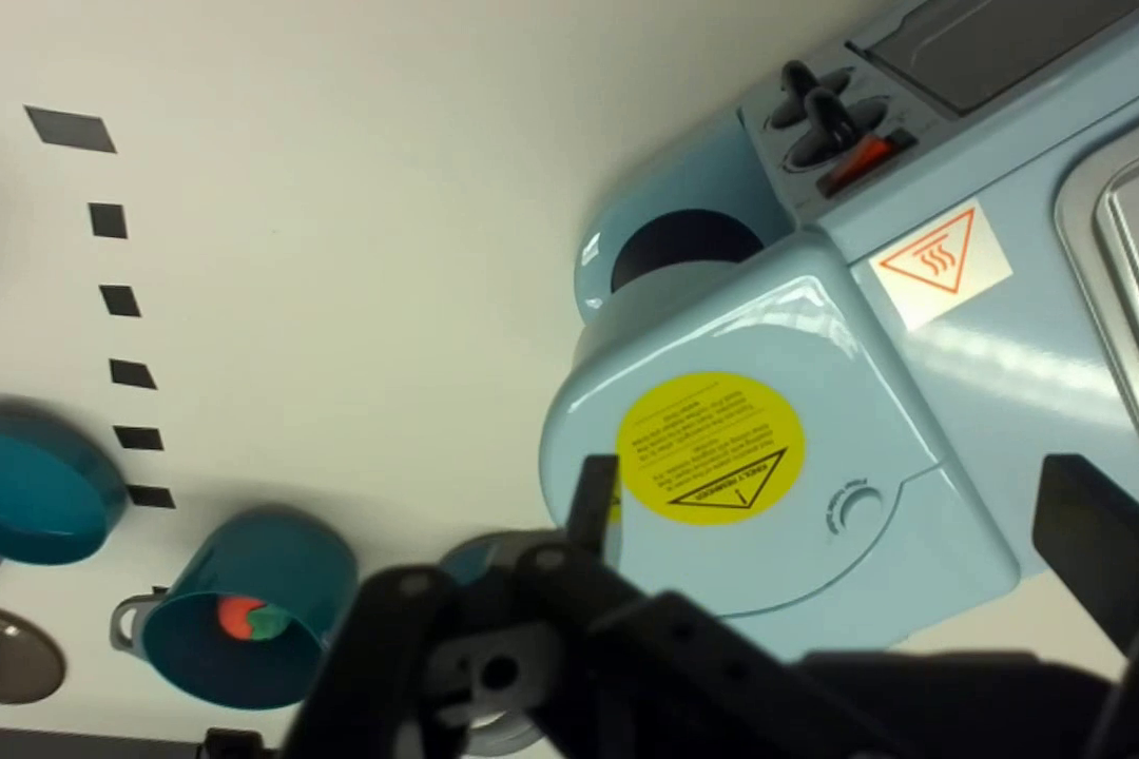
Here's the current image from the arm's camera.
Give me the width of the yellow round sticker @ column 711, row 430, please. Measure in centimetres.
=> 6.4 cm.
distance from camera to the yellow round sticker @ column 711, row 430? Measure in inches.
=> 10.2 in.
